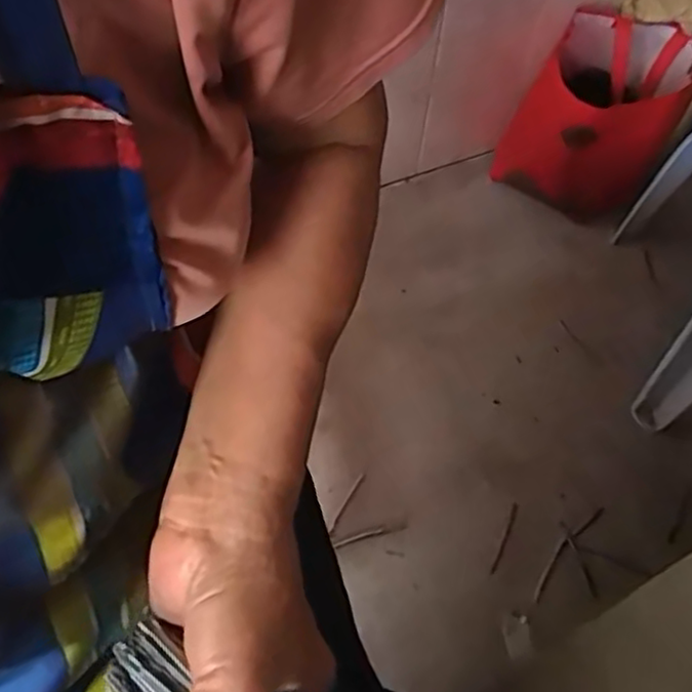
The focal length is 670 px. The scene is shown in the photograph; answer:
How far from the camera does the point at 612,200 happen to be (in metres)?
1.051

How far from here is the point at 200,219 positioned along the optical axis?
0.239m

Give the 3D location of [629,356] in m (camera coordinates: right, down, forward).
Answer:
(0.473, 0.015, 1.114)

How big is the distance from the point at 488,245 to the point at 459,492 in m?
0.459

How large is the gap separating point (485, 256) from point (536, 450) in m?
0.359

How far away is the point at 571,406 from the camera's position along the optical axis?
3.522 ft

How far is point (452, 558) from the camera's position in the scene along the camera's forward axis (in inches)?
36.72

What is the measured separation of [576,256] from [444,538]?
1.886 feet

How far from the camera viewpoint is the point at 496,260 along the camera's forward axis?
118.9 centimetres

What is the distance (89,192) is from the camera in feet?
0.653

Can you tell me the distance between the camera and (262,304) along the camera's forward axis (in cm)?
32.5

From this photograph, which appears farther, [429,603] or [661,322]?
[661,322]

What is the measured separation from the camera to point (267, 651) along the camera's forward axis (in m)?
0.273

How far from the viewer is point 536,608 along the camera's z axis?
0.923 m

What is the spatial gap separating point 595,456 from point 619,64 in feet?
2.072

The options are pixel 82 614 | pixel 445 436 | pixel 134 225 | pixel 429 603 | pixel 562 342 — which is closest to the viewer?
pixel 134 225

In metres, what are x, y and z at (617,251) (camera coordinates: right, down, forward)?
(0.497, -0.174, 1.205)

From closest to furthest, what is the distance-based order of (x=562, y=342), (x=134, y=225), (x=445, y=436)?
(x=134, y=225) < (x=445, y=436) < (x=562, y=342)

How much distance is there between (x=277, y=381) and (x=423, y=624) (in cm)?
70.9

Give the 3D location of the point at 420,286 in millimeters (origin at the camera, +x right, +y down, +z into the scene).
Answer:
(131, -106, 1162)

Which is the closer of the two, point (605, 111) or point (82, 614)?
point (82, 614)

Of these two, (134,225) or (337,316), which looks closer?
(134,225)

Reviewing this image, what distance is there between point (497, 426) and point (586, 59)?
0.626 meters
